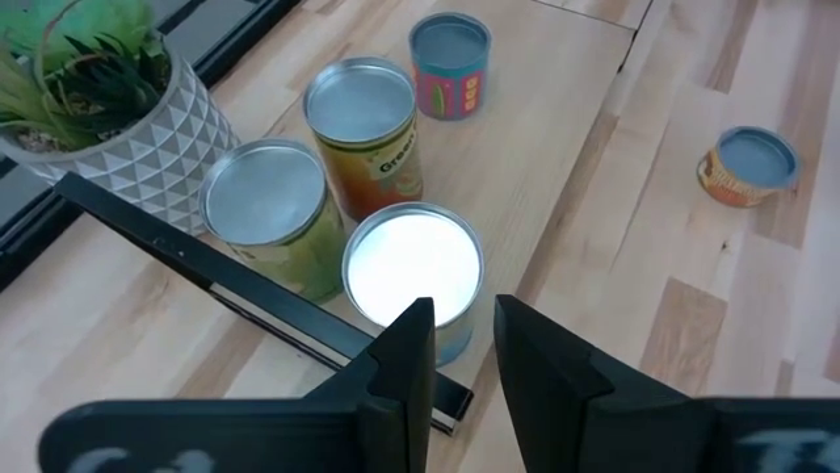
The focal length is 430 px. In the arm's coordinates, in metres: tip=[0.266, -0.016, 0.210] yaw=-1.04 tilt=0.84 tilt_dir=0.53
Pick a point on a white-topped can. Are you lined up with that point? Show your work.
White-topped can: at (412, 255)
Going straight down, the gripper lands at: (439, 414)
Error right in the picture ≈ -0.017 m
Error up in the picture ≈ 0.058 m
Picture right, in the arm's axes = (cos(yaw), sin(yaw)) = (cos(-1.04), sin(-1.04)) = (0.506, -0.862)
Picture up, in the arm's axes = (-sin(yaw), cos(yaw)) = (0.862, 0.506)
Move = error right × picture right + error up × picture up = -0.017 × (0.506, -0.862) + 0.058 × (0.862, 0.506) = (0.041, 0.044) m
New position = tip + move = (0.266, -0.016) + (0.041, 0.044) = (0.307, 0.028) m
Length of the move = √(0.041² + 0.044²) = 0.060 m
Lined up (within 0.02 m)? 0.060 ≥ 0.02, so no
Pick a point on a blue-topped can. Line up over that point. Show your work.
Blue-topped can: at (450, 37)
Going straight down, the gripper lands at: (439, 414)
Error right in the picture ≈ 0.012 m
Error up in the picture ≈ 0.273 m
Picture right, in the arm's axes = (cos(yaw), sin(yaw)) = (cos(-1.04), sin(-1.04)) = (0.506, -0.862)
Picture up, in the arm's axes = (-sin(yaw), cos(yaw)) = (0.862, 0.506)
Move = error right × picture right + error up × picture up = 0.012 × (0.506, -0.862) + 0.273 × (0.862, 0.506) = (0.241, 0.128) m
New position = tip + move = (0.266, -0.016) + (0.241, 0.128) = (0.507, 0.112) m
Length of the move = √(0.241² + 0.128²) = 0.273 m
Lined up to begin with (within 0.02 m)? 0.273 ≥ 0.02, so no
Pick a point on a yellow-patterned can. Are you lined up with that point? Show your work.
Yellow-patterned can: at (748, 168)
Going straight down, the gripper lands at: (439, 414)
Error right in the picture ≈ 0.266 m
Error up in the picture ≈ 0.187 m
Picture right, in the arm's axes = (cos(yaw), sin(yaw)) = (cos(-1.04), sin(-1.04)) = (0.506, -0.862)
Picture up, in the arm's axes = (-sin(yaw), cos(yaw)) = (0.862, 0.506)
Move = error right × picture right + error up × picture up = 0.266 × (0.506, -0.862) + 0.187 × (0.862, 0.506) = (0.296, -0.135) m
New position = tip + move = (0.266, -0.016) + (0.296, -0.135) = (0.562, -0.151) m
Length of the move = √(0.296² + (-0.135)²) = 0.325 m
Lined up (within 0.02 m)? 0.325 ≥ 0.02, so no
